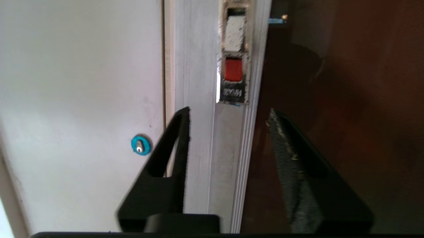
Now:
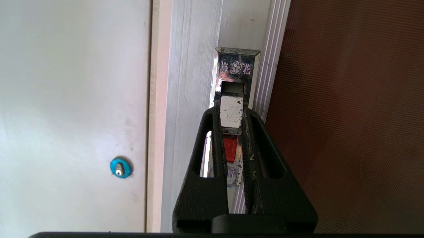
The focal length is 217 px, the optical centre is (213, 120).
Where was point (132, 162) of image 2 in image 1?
[151, 139]
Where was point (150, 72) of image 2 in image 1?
[164, 49]
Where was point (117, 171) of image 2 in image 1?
[138, 148]
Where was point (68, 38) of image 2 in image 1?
[90, 22]
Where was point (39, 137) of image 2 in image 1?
[69, 118]
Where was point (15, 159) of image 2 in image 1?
[51, 139]
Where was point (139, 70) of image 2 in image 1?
[154, 48]
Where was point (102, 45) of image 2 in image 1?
[120, 26]
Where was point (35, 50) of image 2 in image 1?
[64, 36]
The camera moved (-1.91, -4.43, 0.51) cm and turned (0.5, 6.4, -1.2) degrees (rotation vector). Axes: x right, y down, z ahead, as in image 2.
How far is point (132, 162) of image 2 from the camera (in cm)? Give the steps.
Same point in image 1: (151, 139)
Lens distortion: small
Corrected for the turn = (151, 139) rotated by (-0.5, -6.4, 1.2) degrees = (123, 140)
Disparity in y = 140 − 162 = -22 px
Pixels from centre = 140 − 120 = 20 px
Depth = (focal length × move down − pixels from centre × move ahead) ÷ disparity = (217 × (-4.43) − 20 × 0.51) ÷ (-22) = (-961.31 − 10.2) ÷ (-22) = -971.51 ÷ (-22) = 44.2 cm
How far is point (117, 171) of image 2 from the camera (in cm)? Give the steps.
Same point in image 1: (138, 148)
Lens distortion: small
Corrected for the turn = (138, 148) rotated by (-0.5, -6.4, 1.2) degrees = (109, 149)
Disparity in y = 149 − 171 = -22 px
Pixels from centre = 149 − 120 = 29 px
Depth = (focal length × move down − pixels from centre × move ahead) ÷ disparity = (217 × (-4.43) − 29 × 0.51) ÷ (-22) = (-961.31 − 14.79) ÷ (-22) = -976.1 ÷ (-22) = 44.4 cm
